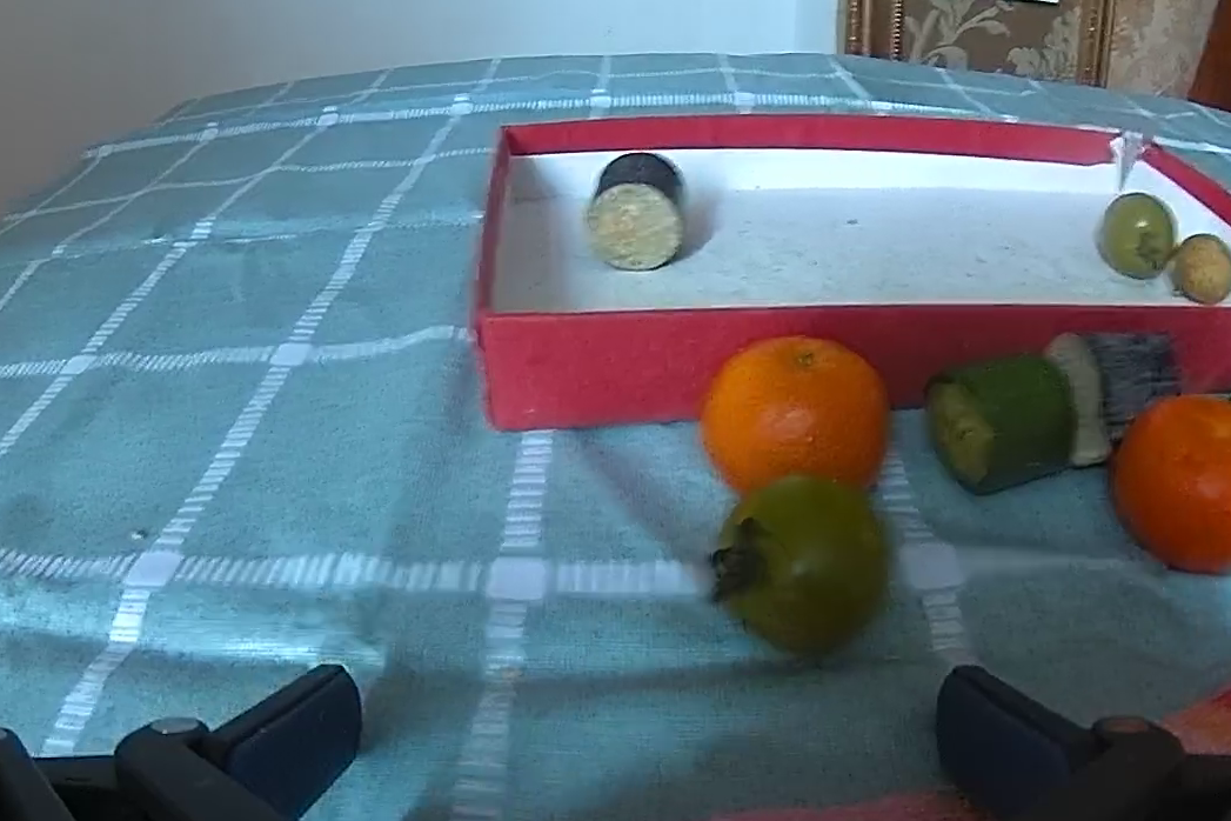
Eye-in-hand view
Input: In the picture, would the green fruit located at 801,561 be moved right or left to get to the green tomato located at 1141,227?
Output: Right
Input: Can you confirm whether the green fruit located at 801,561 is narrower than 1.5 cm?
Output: No
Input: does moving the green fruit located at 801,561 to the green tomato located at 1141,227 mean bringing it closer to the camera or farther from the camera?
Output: Farther
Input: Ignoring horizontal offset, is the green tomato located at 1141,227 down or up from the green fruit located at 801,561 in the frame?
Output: Up
